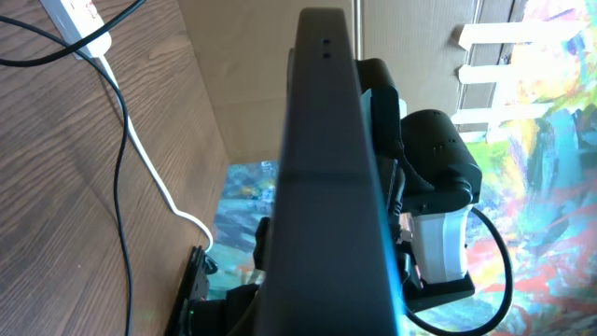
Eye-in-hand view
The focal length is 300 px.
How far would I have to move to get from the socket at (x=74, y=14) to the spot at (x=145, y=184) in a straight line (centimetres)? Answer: 25.3
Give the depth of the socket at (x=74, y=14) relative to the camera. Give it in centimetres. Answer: 35.3
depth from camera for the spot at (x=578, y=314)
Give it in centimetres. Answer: 169.7
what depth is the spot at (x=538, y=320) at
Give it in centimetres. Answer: 175.7
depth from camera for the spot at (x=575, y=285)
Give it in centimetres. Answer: 153.3
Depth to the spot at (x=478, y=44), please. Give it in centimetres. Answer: 81.1
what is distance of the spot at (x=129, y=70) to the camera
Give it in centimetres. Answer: 49.4
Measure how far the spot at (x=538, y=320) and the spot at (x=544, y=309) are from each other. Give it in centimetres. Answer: 13.3
